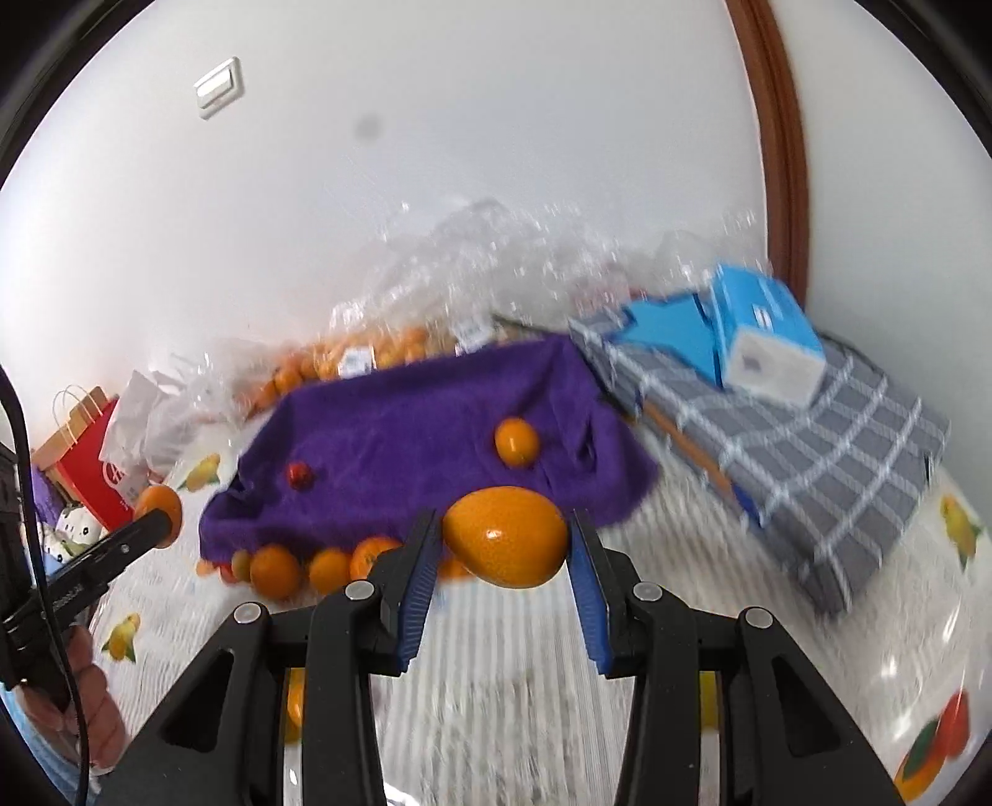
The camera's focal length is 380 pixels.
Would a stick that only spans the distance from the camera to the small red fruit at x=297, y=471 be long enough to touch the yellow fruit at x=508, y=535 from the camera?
Yes.
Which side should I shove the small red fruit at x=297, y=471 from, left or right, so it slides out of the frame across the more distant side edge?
Left.
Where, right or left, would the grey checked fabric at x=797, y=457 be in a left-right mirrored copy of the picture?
Left.
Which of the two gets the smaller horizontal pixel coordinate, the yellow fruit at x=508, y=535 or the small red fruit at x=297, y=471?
The small red fruit.
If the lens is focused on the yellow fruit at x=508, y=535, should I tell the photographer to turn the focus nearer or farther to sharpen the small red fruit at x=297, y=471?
Farther.
